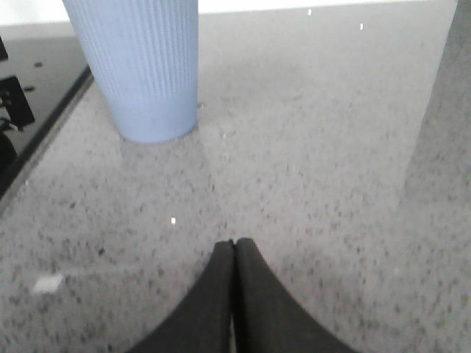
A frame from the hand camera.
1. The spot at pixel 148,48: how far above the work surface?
65 mm
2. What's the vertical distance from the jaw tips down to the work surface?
33 mm
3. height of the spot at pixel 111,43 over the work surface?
69 mm
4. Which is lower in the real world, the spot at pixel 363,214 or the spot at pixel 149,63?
The spot at pixel 363,214
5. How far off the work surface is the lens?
128 mm
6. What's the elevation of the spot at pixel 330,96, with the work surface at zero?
0 mm
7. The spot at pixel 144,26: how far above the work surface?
77 mm
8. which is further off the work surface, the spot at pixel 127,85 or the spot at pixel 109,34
The spot at pixel 109,34
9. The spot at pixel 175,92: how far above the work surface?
35 mm
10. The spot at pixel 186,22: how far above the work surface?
74 mm
